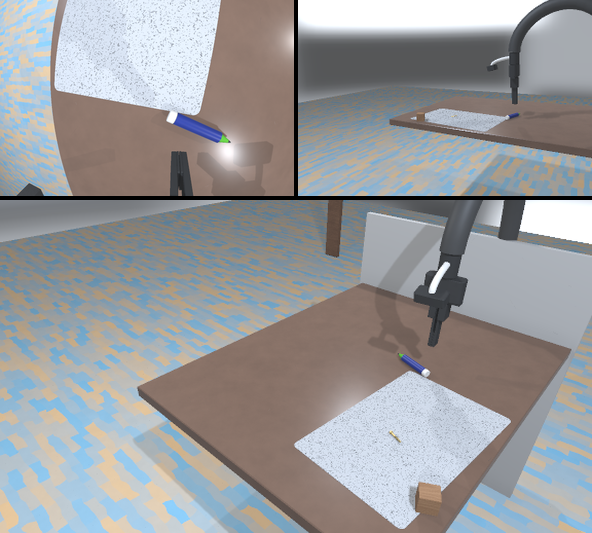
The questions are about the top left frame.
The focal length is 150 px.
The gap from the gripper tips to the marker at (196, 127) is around 0.064 m.
